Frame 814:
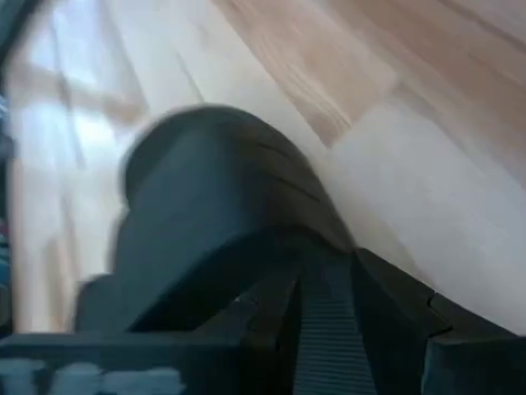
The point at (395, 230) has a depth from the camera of 13.9 cm.
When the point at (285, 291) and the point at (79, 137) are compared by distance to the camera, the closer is the point at (285, 291).
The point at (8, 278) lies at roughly 36.9 cm from the camera.
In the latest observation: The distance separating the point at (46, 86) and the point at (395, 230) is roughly 45.8 cm.
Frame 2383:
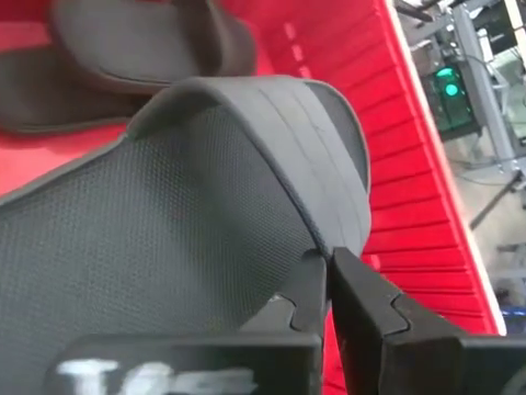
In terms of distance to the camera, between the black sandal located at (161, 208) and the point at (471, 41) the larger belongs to the point at (471, 41).
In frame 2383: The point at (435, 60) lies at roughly 252.6 cm from the camera.
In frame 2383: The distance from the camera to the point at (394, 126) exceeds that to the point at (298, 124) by 29.4 cm.
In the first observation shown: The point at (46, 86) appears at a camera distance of 44.4 cm.
